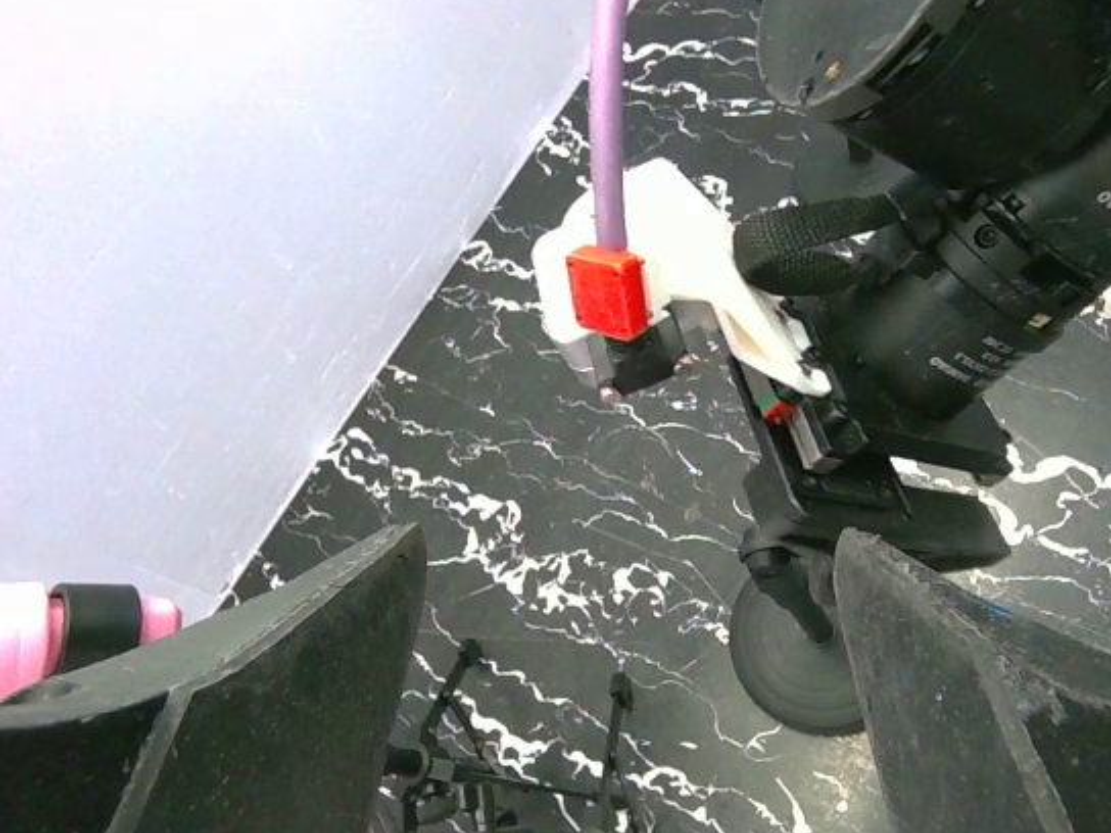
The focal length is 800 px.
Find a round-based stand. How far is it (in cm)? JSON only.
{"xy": [797, 678], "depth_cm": 46.5}
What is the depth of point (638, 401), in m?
0.61
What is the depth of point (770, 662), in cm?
47.6
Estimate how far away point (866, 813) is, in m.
0.44
